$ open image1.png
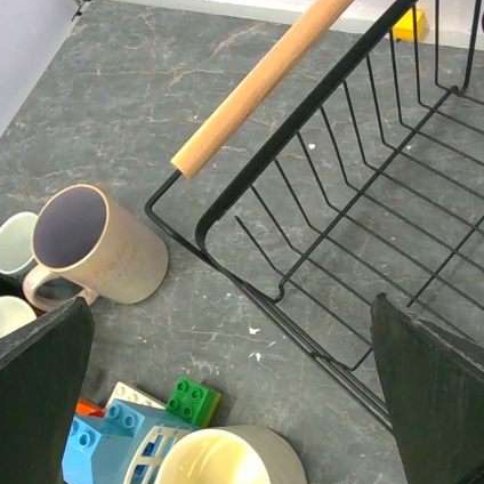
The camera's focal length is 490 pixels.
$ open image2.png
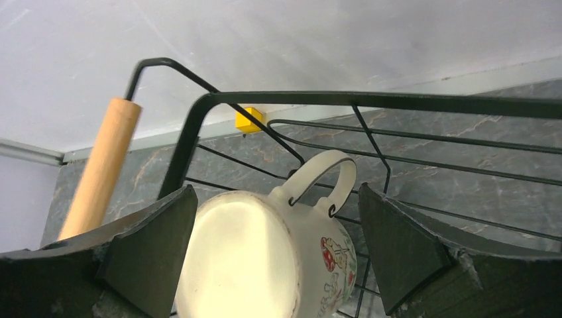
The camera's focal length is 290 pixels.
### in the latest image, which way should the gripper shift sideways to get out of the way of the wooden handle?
Right.

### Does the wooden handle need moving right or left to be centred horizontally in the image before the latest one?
Left.

